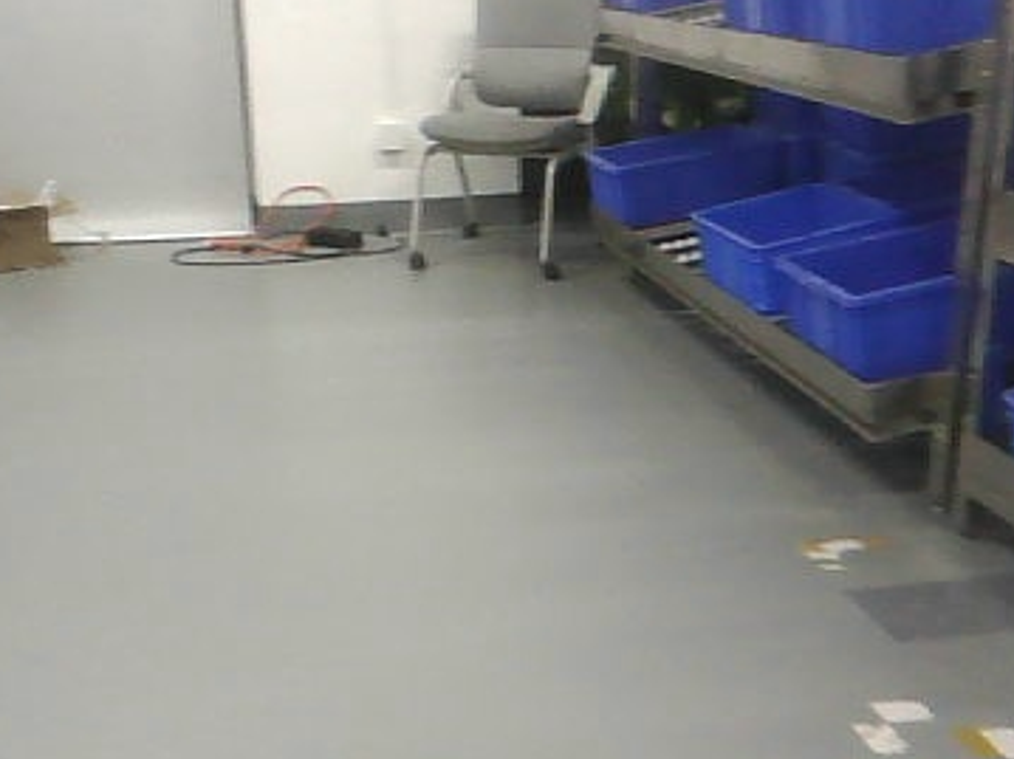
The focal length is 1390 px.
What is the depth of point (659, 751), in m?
1.78
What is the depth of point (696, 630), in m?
2.05
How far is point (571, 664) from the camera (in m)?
2.04
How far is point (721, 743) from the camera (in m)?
1.79
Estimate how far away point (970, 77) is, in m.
2.25
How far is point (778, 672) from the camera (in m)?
1.93
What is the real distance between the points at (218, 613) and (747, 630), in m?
0.82
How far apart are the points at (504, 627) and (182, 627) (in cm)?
50.1
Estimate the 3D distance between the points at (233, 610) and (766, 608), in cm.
83.3
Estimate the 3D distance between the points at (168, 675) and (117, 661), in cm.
11.2
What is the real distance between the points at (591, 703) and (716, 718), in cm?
17.6
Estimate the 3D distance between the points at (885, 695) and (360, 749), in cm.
72.1
